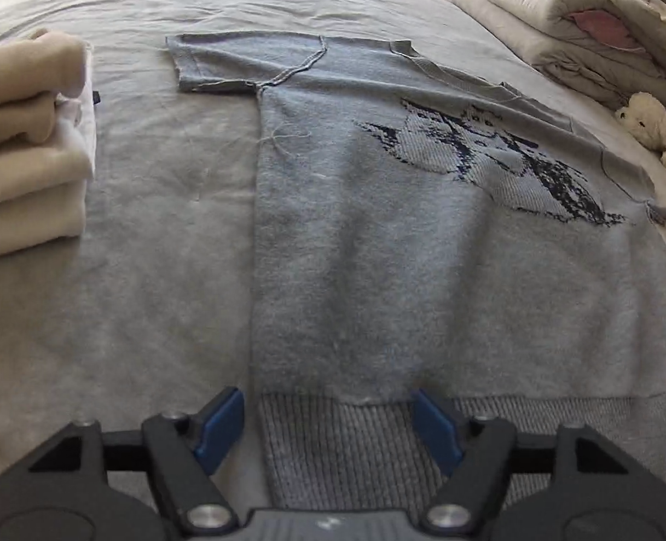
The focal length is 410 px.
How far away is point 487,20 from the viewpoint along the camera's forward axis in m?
0.872

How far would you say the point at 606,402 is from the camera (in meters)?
0.190

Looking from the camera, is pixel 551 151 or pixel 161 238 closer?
pixel 161 238

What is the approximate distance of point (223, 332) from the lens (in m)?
0.170

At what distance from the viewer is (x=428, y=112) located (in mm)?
363

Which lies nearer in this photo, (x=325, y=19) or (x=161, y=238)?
(x=161, y=238)

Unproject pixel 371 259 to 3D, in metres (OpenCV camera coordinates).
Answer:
(0.020, -0.006, 0.215)

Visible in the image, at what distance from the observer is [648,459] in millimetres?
170

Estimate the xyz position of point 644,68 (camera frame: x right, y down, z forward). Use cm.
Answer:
(73.2, -49.7, 66.9)

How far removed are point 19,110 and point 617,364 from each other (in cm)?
37.2

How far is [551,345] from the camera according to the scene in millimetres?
207

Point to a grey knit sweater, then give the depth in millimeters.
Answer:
[389, 271], 213 millimeters

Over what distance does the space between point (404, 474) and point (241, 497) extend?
62mm

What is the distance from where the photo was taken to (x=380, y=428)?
0.504ft

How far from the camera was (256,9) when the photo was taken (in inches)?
19.81

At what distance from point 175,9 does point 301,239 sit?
1.545 ft

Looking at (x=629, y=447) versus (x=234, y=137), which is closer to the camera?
(x=629, y=447)

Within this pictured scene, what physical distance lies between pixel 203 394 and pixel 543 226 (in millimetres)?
266
